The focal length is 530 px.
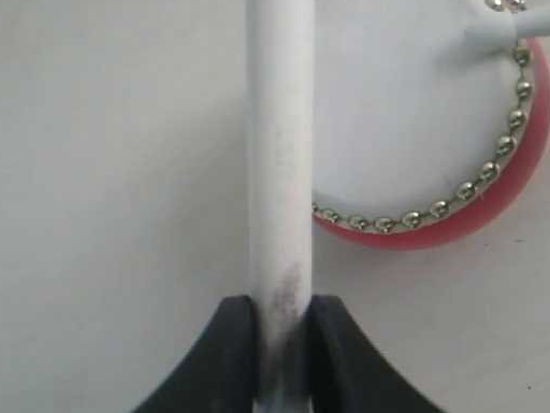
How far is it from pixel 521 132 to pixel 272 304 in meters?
0.150

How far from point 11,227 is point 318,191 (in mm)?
338

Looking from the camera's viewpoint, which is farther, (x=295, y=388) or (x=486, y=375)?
(x=486, y=375)

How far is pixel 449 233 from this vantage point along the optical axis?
24.1cm

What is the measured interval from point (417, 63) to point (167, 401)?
0.184m

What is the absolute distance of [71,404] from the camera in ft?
1.390

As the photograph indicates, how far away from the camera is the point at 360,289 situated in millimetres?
332

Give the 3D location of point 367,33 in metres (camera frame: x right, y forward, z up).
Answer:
(0.041, 0.230, 0.075)

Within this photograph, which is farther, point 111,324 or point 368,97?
point 111,324

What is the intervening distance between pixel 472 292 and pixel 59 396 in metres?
0.327

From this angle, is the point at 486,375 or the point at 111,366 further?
the point at 111,366

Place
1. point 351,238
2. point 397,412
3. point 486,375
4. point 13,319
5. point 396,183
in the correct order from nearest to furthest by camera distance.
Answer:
point 397,412
point 396,183
point 351,238
point 486,375
point 13,319

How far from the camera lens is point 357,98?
0.754 ft

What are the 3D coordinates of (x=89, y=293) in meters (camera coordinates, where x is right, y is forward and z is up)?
(-0.147, 0.422, -0.068)

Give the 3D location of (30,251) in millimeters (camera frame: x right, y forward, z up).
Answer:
(-207, 452, -38)

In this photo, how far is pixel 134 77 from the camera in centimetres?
41.8

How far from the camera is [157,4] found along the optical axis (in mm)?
414

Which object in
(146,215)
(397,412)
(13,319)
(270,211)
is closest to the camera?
(397,412)

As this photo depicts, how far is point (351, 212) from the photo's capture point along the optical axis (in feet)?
0.758

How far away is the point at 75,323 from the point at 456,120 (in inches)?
13.38

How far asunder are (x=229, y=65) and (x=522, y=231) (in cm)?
22.4

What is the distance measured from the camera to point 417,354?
316mm

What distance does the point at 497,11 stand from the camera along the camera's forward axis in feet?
0.698
